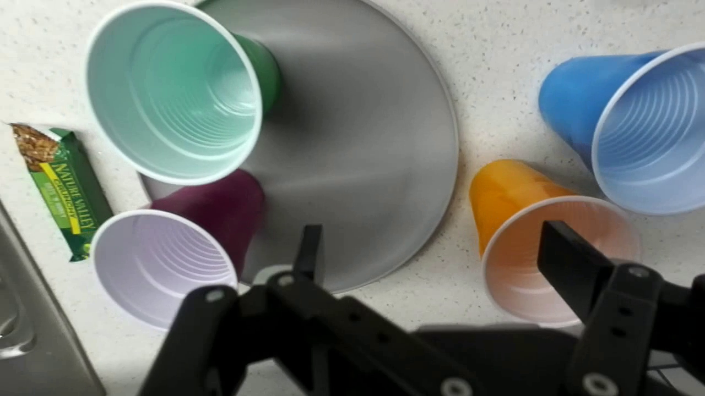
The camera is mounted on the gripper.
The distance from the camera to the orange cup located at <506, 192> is 26.3 cm.
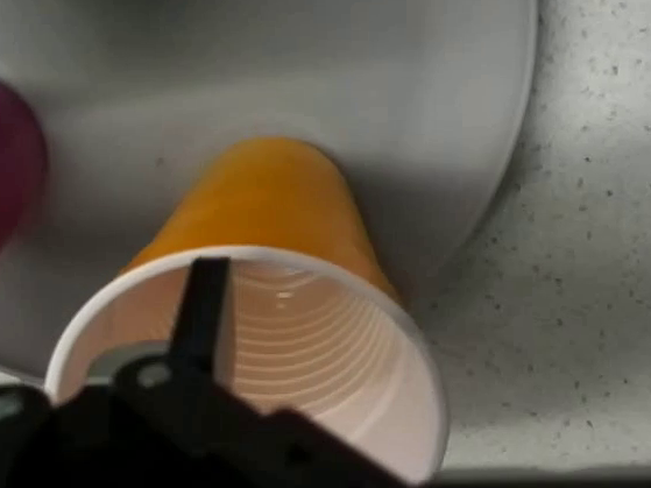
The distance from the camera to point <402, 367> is 20.7 cm.
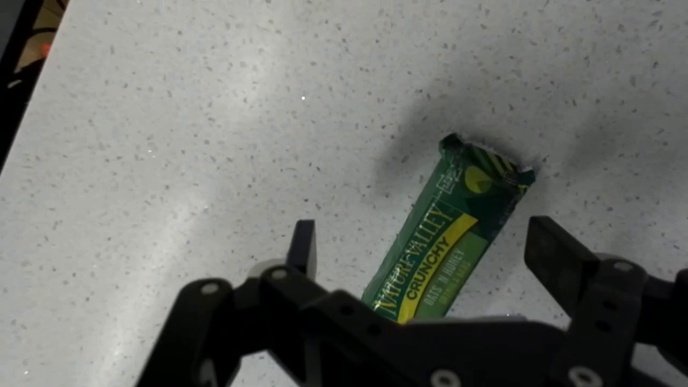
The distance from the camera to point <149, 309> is 22.8 cm.
